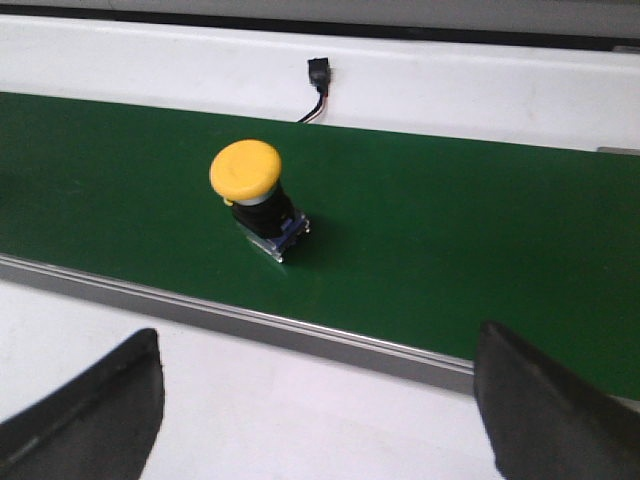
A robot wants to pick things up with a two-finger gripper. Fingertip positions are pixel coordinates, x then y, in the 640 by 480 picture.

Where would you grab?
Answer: [[210, 222], [307, 174]]

